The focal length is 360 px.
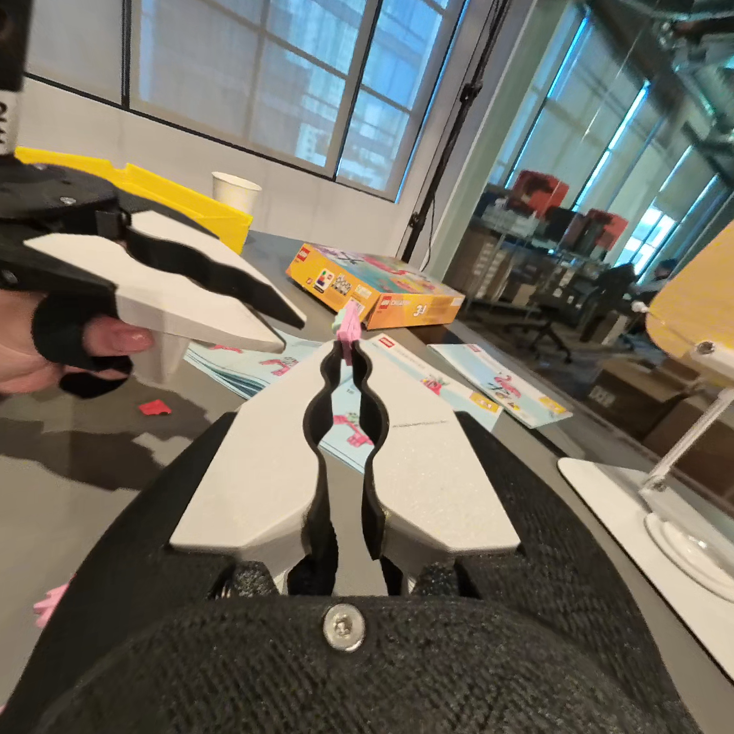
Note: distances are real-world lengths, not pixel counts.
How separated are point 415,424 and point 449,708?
0.185 ft

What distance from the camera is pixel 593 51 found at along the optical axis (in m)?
3.892

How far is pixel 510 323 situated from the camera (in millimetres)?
4100

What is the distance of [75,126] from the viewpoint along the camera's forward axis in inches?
82.52

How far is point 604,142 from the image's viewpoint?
472.8 cm

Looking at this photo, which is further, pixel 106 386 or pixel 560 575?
pixel 106 386

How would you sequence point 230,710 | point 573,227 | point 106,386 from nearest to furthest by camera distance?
point 230,710 < point 106,386 < point 573,227

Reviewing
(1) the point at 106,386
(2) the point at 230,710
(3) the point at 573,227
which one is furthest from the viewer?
(3) the point at 573,227

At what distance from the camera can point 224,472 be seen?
0.252 ft

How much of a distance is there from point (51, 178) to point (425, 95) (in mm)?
3900

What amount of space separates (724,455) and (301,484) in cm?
292.0

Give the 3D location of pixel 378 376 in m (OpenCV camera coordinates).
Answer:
(0.003, 0.004, 0.111)

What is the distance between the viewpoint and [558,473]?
15.50 inches

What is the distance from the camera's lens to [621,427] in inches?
107.00

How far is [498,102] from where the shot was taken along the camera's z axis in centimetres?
311.7

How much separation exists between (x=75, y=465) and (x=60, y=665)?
21.0 centimetres

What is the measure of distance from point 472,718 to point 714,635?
0.362 metres

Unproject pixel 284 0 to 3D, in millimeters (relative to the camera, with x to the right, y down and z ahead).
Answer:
(-556, -2376, 2404)

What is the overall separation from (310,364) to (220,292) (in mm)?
83

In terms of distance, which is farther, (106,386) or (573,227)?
(573,227)

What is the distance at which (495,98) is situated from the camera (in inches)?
121.75

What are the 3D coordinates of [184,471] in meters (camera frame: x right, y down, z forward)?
(-0.040, 0.023, 0.076)
